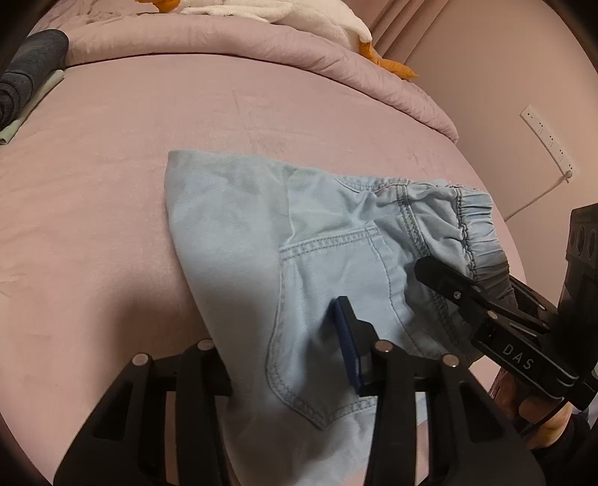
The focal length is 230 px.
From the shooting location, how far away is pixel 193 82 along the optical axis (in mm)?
221

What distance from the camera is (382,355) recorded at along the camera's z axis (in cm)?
7.0

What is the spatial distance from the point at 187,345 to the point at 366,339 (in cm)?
8.9

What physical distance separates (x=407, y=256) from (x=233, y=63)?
39.3 cm

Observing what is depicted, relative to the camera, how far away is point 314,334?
0.113 meters

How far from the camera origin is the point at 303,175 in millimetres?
169

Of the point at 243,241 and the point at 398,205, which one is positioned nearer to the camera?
the point at 243,241

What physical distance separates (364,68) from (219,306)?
0.586 m

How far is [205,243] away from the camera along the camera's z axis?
0.107 metres

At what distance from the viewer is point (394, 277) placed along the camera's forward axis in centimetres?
14.9

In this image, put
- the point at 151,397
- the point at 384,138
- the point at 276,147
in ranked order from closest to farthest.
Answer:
the point at 151,397 < the point at 276,147 < the point at 384,138

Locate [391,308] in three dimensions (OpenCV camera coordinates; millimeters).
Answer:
(63, 43, 142)

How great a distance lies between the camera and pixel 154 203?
13.2cm

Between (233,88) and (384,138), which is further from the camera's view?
(384,138)

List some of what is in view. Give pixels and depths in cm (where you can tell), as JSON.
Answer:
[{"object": "light blue pants", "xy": [283, 239]}, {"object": "pink bed", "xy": [111, 186], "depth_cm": 12.3}]

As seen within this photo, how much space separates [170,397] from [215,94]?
11.62 inches

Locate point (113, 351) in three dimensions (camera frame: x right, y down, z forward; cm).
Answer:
(-9.9, 5.7, 8.3)

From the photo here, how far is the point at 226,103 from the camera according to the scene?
0.219 m
